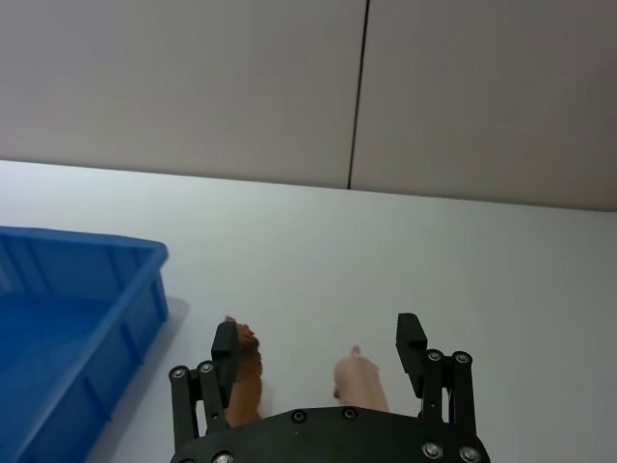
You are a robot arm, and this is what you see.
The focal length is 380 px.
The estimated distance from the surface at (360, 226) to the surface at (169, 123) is thirty centimetres.
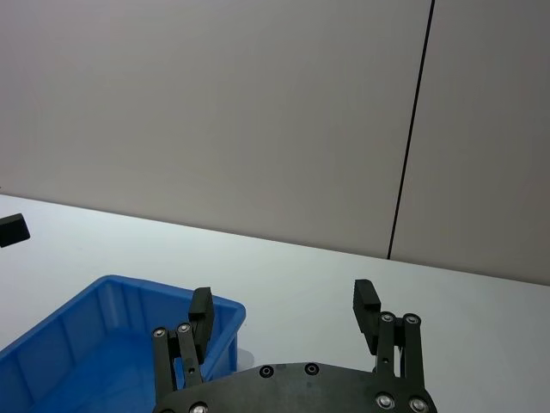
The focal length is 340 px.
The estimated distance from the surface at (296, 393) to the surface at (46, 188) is eighty-one centimetres.
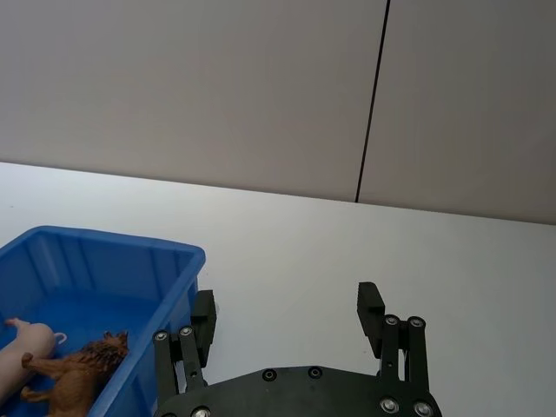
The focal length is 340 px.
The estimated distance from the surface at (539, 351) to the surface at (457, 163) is twenty-six centimetres.
